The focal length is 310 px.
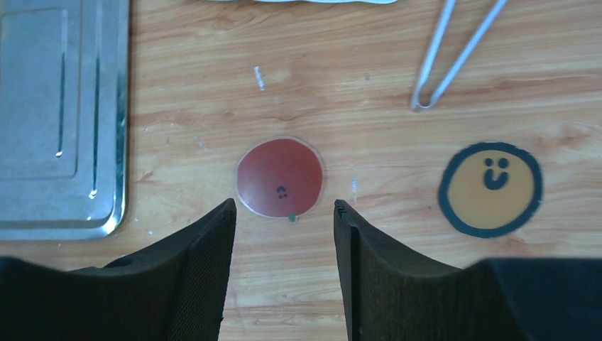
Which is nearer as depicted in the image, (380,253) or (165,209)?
(380,253)

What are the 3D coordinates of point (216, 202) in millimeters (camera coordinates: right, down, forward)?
(-82, 34, 308)

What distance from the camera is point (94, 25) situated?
341 millimetres

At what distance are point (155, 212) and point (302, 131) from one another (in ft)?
0.568

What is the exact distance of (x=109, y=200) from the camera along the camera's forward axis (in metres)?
0.323

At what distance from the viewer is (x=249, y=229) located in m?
0.301

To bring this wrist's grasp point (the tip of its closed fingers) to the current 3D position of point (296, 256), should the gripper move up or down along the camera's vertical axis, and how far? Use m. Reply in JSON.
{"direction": "down", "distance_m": 0.065}

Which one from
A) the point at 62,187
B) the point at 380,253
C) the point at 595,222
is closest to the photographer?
the point at 380,253

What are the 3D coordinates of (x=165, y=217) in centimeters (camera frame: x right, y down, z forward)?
(-13.8, 5.1, 31.5)

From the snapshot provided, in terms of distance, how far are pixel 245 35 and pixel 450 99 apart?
0.696 ft

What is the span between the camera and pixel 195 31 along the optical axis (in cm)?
32.5

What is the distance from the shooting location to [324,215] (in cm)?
29.2

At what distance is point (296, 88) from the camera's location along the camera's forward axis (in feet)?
1.000

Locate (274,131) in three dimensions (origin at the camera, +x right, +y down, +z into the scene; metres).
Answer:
(-0.024, -0.037, 0.305)

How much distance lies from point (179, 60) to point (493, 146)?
0.322 metres

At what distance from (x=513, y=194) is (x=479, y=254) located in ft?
0.202

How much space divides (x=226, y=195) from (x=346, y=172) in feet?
0.398

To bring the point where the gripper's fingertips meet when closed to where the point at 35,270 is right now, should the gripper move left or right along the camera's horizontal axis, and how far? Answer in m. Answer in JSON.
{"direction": "left", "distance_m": 0.029}

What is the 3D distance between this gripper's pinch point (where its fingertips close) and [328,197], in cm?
14.8

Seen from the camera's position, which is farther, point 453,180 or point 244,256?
point 244,256

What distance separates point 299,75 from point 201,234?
0.237 meters

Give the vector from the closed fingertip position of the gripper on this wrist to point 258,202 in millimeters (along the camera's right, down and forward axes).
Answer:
(-33, 14, 153)

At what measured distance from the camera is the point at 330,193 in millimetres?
293

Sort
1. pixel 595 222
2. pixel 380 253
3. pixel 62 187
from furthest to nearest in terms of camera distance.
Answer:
pixel 62 187, pixel 595 222, pixel 380 253

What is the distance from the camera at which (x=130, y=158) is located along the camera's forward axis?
0.325 m

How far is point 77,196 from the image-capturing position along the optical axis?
1.083 feet
